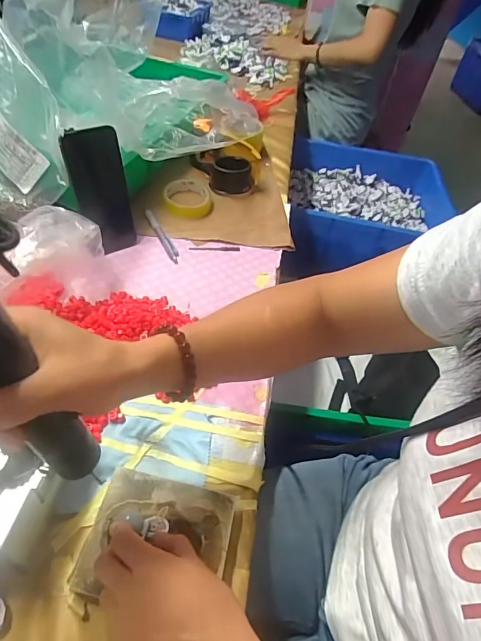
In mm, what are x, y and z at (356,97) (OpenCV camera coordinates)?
(412, -797, 1554)

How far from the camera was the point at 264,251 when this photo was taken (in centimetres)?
66.7

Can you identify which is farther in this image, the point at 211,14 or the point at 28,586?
the point at 211,14

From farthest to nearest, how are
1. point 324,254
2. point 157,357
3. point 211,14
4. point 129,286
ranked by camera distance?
point 211,14 → point 324,254 → point 129,286 → point 157,357

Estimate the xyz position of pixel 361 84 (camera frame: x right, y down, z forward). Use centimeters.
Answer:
(42.1, -82.9, 152.9)

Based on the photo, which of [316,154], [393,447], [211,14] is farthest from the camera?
[211,14]

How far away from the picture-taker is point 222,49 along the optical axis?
132.9 centimetres

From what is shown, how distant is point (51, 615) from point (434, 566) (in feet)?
0.939

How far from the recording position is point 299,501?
0.447 m

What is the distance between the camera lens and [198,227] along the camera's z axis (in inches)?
26.97

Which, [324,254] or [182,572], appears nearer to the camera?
[182,572]

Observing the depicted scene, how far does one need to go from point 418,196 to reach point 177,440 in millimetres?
1317

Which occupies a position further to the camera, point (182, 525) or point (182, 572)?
point (182, 525)

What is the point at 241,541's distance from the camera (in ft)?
1.204

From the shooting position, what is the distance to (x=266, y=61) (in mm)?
1330

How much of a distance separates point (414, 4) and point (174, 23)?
813 millimetres

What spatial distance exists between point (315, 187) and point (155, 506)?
1.204 m

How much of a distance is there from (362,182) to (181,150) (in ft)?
3.090

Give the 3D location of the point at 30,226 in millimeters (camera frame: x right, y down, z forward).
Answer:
(-279, -124, 536)

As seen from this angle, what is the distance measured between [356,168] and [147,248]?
105.0 centimetres

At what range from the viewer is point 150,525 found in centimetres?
33.2

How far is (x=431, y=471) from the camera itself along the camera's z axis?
0.773ft

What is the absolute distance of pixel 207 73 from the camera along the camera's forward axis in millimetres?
1029
